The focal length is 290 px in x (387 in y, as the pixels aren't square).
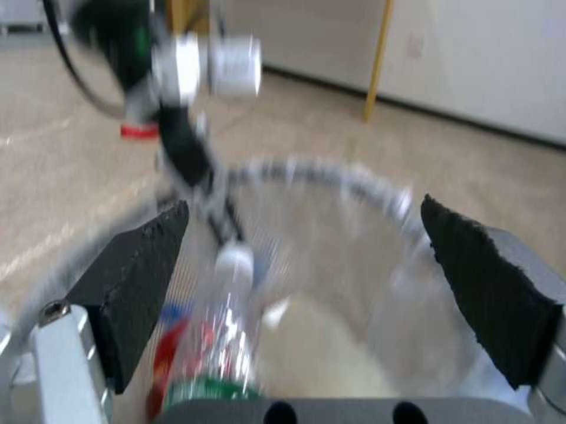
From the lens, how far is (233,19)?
7.177ft

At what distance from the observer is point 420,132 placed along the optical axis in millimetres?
1691

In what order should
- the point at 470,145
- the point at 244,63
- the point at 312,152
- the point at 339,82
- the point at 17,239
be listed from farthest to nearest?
the point at 339,82 → the point at 470,145 → the point at 312,152 → the point at 17,239 → the point at 244,63

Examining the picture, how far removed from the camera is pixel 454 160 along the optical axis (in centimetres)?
145.0

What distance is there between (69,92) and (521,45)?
8.222ft

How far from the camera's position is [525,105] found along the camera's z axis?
174.9 cm

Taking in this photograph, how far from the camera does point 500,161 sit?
4.990 ft

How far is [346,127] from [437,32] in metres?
0.81

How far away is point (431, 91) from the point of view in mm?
1904

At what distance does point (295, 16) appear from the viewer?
201.8cm

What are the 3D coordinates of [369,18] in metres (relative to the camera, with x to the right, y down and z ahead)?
(0.557, -0.940, 1.855)

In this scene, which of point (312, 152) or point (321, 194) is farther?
point (312, 152)

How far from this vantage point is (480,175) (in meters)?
1.35

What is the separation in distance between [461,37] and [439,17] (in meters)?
0.16

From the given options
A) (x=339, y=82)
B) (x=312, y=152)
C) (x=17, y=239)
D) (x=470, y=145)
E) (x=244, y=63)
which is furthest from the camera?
(x=339, y=82)

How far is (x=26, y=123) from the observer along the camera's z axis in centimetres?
115.7

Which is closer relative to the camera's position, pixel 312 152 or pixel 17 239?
pixel 17 239

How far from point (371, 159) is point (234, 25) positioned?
1476 mm

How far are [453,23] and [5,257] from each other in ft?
7.25

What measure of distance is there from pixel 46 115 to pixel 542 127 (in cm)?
266.1

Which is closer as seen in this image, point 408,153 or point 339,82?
point 408,153

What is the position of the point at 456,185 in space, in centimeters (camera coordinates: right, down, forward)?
(74.9, -8.5, 123.5)

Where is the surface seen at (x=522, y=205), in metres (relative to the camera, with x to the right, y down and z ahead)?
(0.986, -0.017, 1.178)
